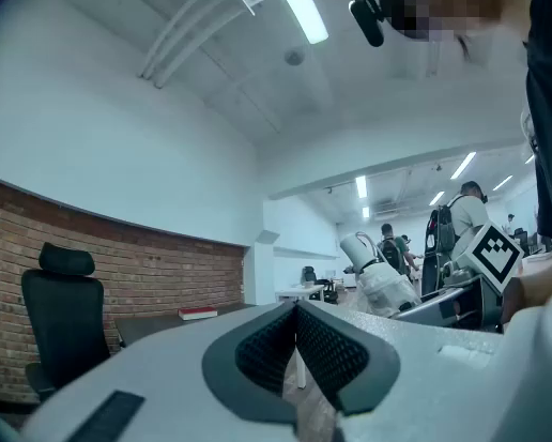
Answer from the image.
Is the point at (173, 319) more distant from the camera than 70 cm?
yes
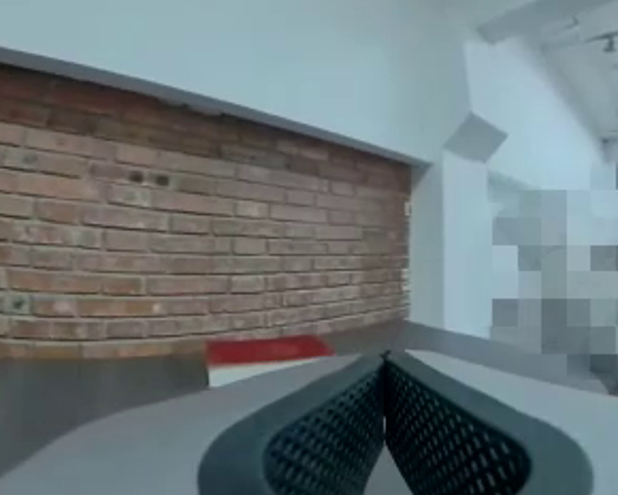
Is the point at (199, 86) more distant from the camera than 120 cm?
no
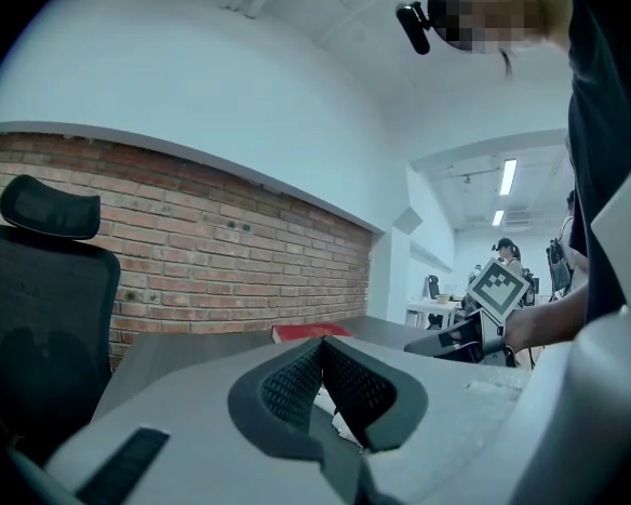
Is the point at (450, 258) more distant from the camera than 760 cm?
no
